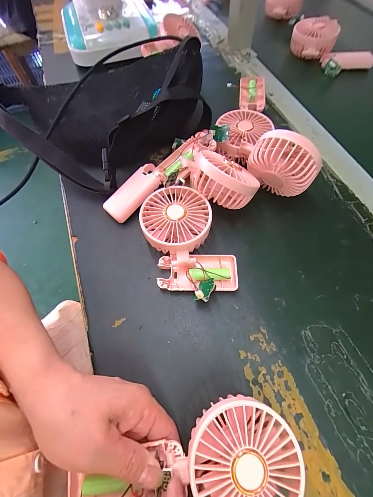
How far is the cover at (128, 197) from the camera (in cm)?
33.2
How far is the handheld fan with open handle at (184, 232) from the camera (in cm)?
29.3
